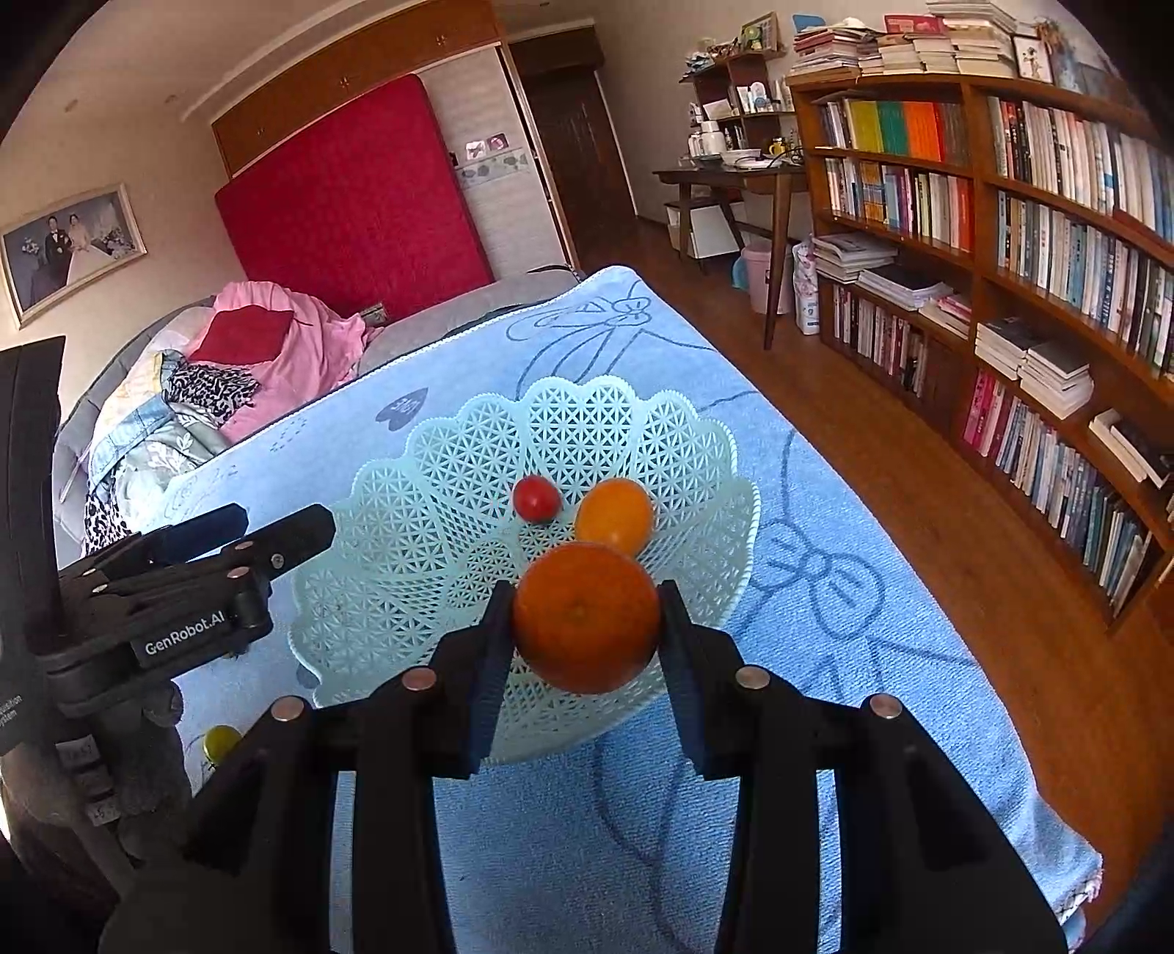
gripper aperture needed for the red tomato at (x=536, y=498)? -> About 2.6 centimetres across.
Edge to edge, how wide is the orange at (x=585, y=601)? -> About 3.5 centimetres across.
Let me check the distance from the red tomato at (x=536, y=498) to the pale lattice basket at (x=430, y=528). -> They're about 7.0 centimetres apart.
